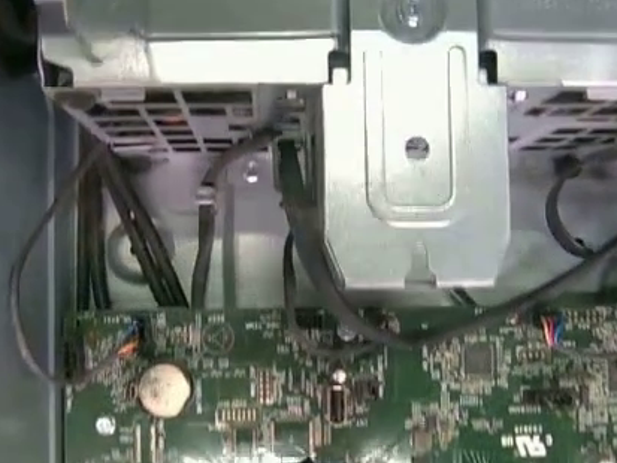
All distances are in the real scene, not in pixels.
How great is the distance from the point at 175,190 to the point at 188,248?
0.084ft

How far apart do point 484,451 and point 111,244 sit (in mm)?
175

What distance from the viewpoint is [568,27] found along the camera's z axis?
16.2cm

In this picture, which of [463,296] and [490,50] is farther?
[463,296]

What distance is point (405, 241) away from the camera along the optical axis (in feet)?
0.506

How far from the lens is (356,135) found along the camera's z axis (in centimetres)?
15.6

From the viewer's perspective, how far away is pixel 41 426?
0.685 ft

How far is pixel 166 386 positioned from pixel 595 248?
7.41 inches

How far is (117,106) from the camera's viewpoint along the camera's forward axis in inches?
6.88

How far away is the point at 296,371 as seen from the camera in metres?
0.232

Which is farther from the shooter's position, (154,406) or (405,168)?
(154,406)

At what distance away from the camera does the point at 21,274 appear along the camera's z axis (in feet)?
0.642

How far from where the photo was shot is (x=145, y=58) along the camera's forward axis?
155 mm

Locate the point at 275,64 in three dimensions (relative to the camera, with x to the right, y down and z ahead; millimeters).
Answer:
(-9, -44, 158)

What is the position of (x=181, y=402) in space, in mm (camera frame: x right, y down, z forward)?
(-49, 66, 222)

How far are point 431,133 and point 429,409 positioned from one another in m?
0.125

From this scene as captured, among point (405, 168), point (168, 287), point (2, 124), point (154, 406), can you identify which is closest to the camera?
point (405, 168)

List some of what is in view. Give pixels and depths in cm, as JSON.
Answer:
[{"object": "metal drive bracket", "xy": [417, 120], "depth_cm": 15.7}, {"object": "coin battery", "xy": [165, 390], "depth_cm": 22.1}]
